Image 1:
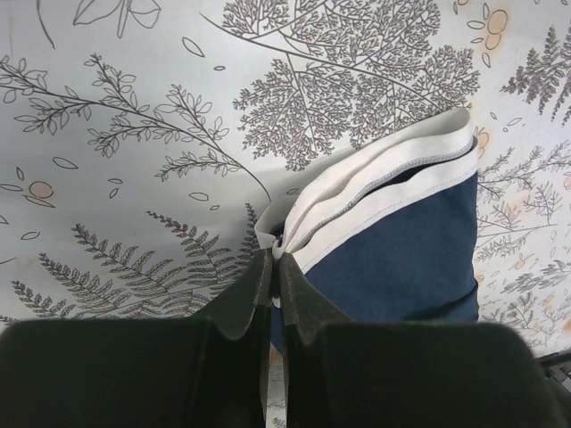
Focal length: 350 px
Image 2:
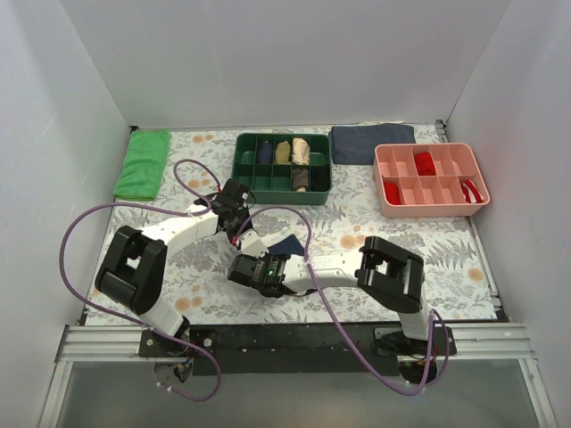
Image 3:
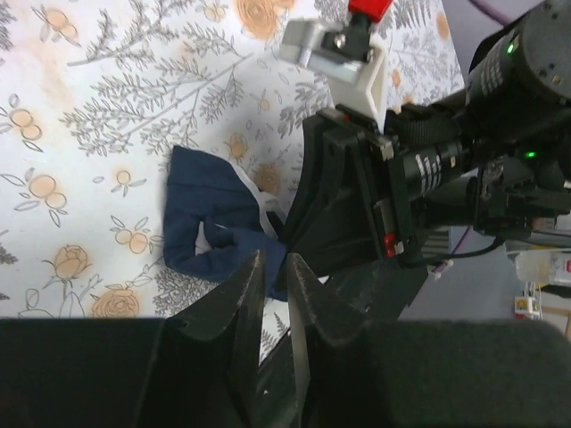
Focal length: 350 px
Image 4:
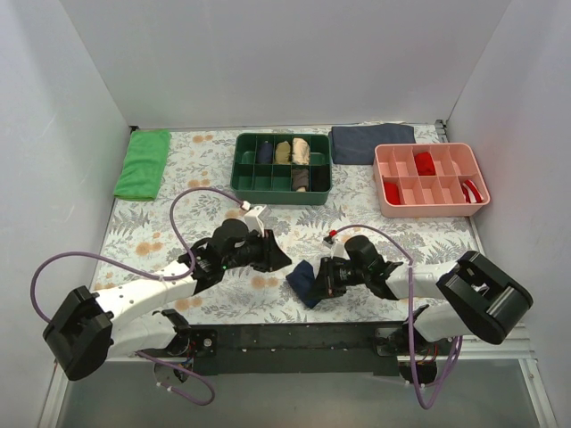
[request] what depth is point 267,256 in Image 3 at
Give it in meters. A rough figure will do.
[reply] Depth: 0.24 m.
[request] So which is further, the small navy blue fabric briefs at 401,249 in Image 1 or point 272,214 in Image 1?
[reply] The small navy blue fabric briefs at 401,249 in Image 1, by depth.
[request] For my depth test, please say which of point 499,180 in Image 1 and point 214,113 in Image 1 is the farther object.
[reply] The farther one is point 499,180 in Image 1.
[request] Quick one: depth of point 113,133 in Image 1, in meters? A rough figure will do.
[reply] 0.13 m.
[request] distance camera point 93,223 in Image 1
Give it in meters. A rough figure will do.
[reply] About 0.14 m from the camera.
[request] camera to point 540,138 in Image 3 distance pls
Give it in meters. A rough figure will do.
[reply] It's 0.23 m away.
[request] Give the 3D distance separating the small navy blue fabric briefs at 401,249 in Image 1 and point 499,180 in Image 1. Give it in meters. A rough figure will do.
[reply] It comes to 0.08 m.
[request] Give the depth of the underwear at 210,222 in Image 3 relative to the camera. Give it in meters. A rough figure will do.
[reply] Looks like 0.24 m.
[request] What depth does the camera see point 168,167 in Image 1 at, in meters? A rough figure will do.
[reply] It's about 0.14 m away.
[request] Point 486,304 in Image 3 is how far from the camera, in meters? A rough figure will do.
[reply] I'd say 0.61 m.
